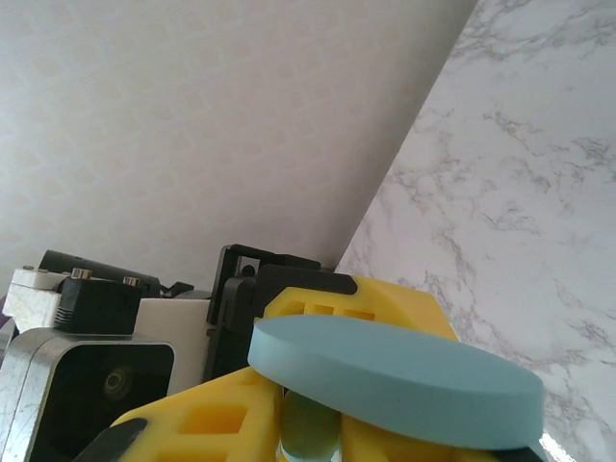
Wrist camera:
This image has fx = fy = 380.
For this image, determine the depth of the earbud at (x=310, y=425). 8 cm
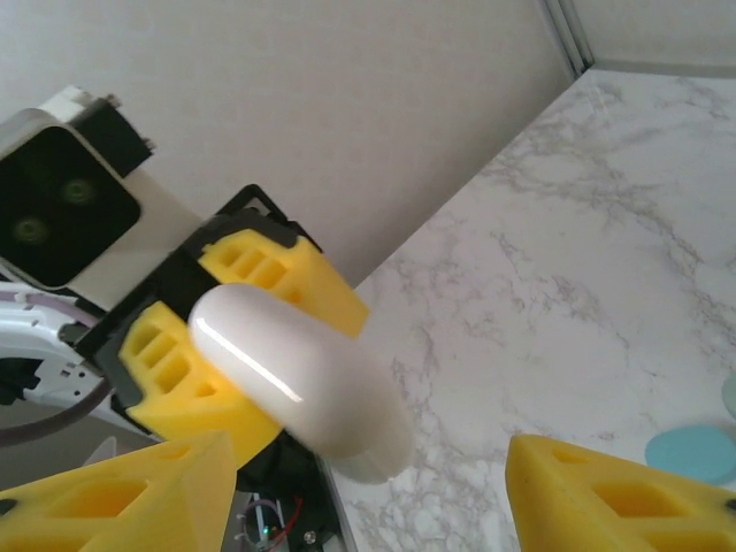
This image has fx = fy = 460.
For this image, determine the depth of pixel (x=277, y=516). 59 cm
